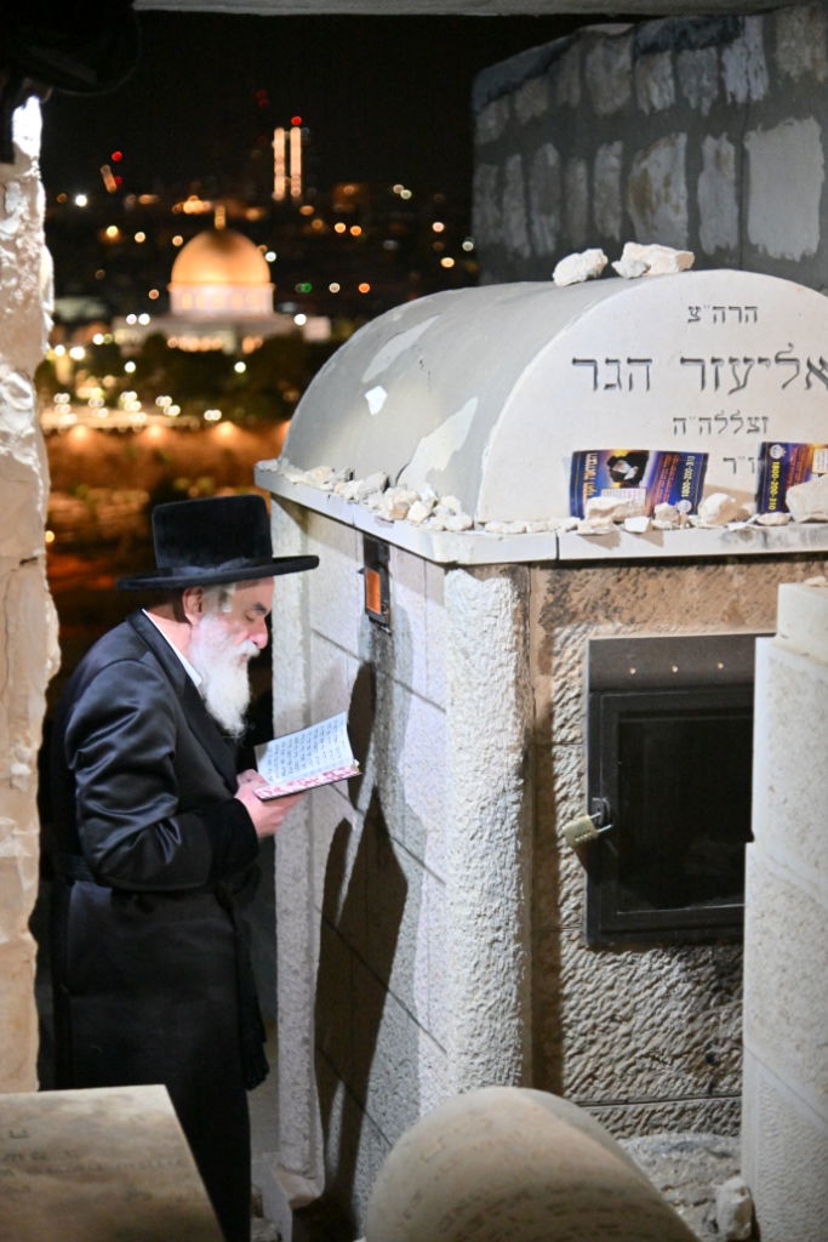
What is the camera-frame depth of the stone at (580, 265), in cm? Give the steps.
Opposite edges: (552, 275), (608, 259)
True size parallel to the image plane ≈ 11.0 cm
Apparent size = sqrt((608 - 552)^2 + (275 - 259)^2) = 58 px
Focal length ≈ 2580 px
Distance from the camera = focal length * true size / apparent size = 2580 * 11.0 / 58 = 489.3 cm
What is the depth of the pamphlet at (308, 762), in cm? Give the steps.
Opposite edges: (257, 771), (351, 745)
True size parallel to the image plane ≈ 17.6 cm
Apparent size = sqrt((351 - 257)^2 + (771 - 745)^2) = 98 px
Distance from the camera = focal length * true size / apparent size = 2580 * 17.6 / 98 = 463.3 cm
